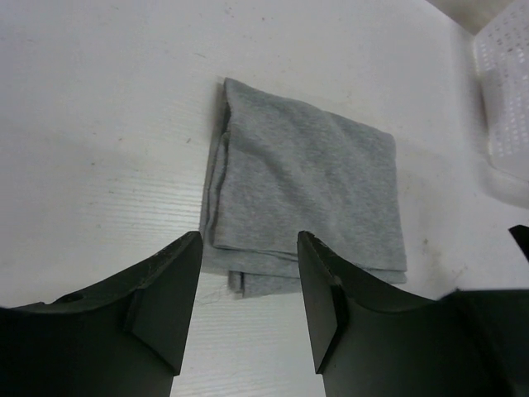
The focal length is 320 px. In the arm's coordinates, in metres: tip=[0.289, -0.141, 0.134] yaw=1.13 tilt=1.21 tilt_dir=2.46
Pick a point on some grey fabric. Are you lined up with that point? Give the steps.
Grey fabric: pixel (298, 167)
Where the gripper would land if it went straight down: (169, 259)
Error right in the picture ≈ 0.118 m
Error up in the picture ≈ 0.093 m
Picture right, in the arm's axes = (cos(yaw), sin(yaw)) = (cos(1.13), sin(1.13)) = (0.427, 0.904)
Picture up, in the arm's axes = (-sin(yaw), cos(yaw)) = (-0.904, 0.427)
Move = error right · picture right + error up · picture up = 0.118 · (0.427, 0.904) + 0.093 · (-0.904, 0.427) = (-0.034, 0.146) m
New position = tip + move = (0.289, -0.141) + (-0.034, 0.146) = (0.255, 0.005) m
Distance to move = √((-0.034)² + 0.146²) = 0.150 m
Lined up (within 0.02 m)? 0.150 ≥ 0.02, so no
